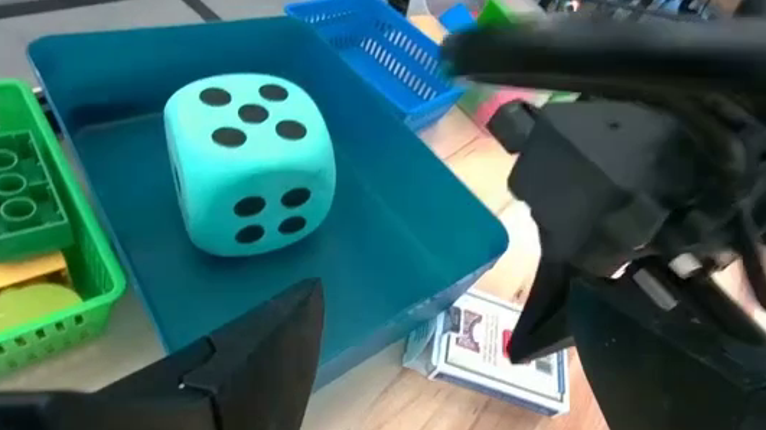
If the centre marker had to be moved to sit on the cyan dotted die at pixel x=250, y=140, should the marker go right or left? left
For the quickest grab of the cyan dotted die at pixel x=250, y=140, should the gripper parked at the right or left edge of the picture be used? left
